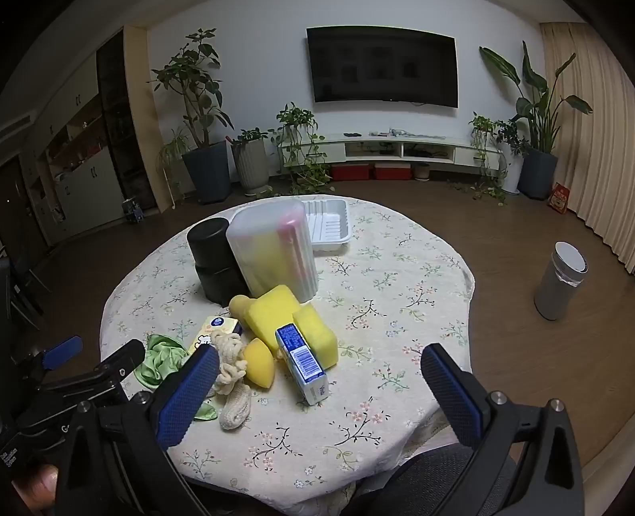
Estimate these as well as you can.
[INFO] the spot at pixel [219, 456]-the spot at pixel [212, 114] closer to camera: the spot at pixel [219, 456]
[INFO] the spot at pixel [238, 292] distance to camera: 35.9 cm
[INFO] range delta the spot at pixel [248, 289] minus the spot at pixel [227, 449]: 19.4 cm
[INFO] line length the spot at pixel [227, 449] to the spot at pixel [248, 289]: 24.2 cm
